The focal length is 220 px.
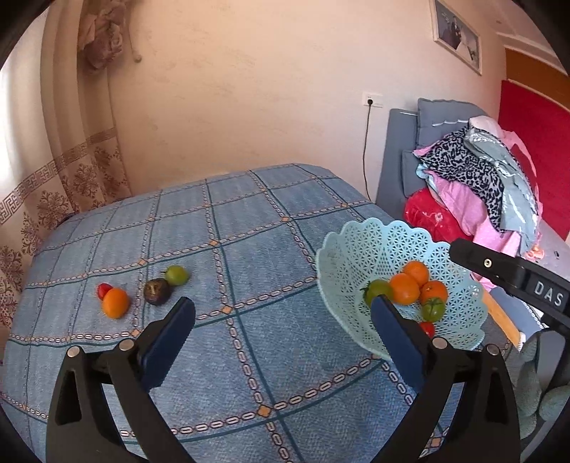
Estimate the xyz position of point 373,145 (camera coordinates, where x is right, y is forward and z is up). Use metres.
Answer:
(0.643, 1.365, 0.634)

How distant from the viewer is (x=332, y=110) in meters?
1.138

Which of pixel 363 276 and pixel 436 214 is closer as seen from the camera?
pixel 363 276

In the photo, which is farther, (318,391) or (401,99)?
(401,99)

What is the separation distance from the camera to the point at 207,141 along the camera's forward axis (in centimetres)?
103.2

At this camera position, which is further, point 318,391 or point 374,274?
point 374,274

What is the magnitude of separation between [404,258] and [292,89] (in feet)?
3.633

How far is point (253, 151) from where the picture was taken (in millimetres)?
1153

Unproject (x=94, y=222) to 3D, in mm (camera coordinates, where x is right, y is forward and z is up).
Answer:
(-450, 380, 30)

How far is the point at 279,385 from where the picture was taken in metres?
0.174

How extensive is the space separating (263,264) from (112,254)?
0.912 ft

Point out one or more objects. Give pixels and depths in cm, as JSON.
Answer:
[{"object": "basket", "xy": [356, 249], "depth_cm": 27.6}, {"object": "dark fruit", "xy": [157, 291], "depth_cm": 23.7}, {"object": "green fruit", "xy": [176, 275], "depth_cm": 26.2}, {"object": "small red fruit", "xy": [103, 290], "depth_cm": 22.4}]

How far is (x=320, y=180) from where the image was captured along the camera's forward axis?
1.618 ft

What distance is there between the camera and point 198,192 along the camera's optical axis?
48.1 centimetres

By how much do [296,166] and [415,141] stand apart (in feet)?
4.031

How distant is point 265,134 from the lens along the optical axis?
111.8cm

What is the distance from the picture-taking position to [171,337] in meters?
0.078

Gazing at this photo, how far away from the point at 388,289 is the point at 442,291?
0.073 m
